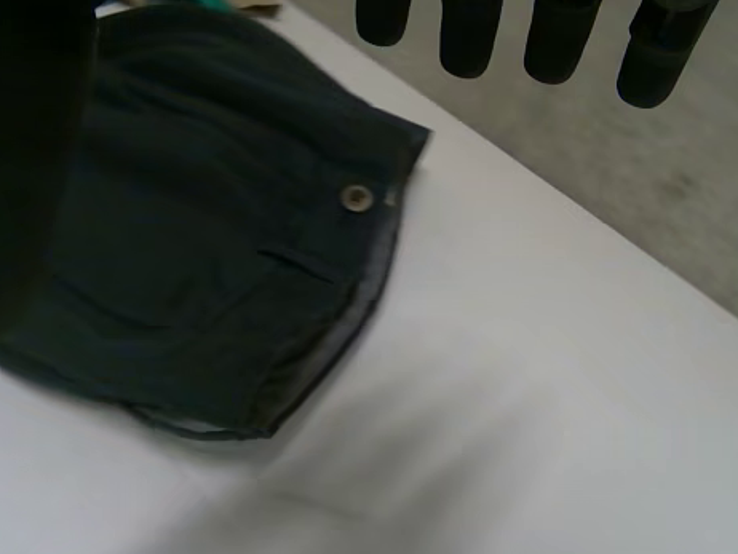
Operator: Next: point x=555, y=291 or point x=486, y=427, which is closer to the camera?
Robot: point x=486, y=427
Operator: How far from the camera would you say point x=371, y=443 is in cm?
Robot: 28.2
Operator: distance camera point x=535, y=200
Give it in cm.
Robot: 58.7
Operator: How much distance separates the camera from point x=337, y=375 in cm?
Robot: 30.3
